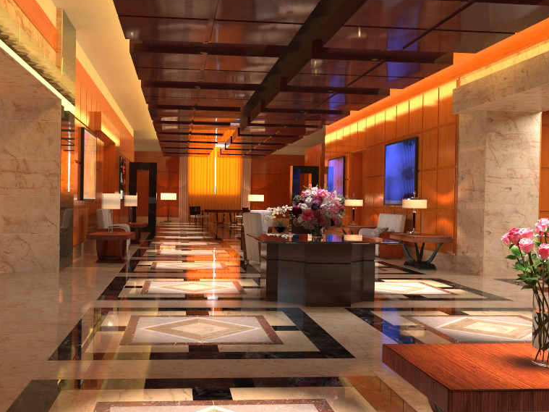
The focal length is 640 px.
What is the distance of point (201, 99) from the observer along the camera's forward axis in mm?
13347

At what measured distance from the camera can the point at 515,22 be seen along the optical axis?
7510 millimetres

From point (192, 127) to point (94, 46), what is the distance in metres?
6.30

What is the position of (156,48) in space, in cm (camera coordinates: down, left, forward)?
(-226, 169, 912)

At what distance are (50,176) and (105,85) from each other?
7340mm

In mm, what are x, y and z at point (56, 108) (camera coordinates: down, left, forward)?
(-1540, 3458, 10020)

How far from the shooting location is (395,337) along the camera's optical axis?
224 inches

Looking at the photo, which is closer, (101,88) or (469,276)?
(469,276)

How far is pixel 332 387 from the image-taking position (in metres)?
4.13

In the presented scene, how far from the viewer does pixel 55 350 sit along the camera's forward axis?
16.0ft

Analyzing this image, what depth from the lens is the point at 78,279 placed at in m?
9.20

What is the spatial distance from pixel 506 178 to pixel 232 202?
24.7 meters

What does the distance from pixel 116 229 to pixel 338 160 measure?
9214 mm

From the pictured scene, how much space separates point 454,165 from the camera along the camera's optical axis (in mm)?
11871

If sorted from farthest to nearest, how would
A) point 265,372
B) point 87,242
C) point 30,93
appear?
point 87,242, point 30,93, point 265,372

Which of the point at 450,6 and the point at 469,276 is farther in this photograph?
the point at 469,276

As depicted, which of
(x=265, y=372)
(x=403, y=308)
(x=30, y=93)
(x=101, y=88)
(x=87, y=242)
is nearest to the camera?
(x=265, y=372)

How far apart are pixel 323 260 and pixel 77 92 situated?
692 centimetres

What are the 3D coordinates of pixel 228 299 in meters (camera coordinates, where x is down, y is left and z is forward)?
(1.12, 0.55, 7.65)

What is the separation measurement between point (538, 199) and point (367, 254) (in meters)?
4.60

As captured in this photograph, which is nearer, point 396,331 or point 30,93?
point 396,331

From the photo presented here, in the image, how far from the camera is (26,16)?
315 inches

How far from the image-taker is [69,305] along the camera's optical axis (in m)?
6.90
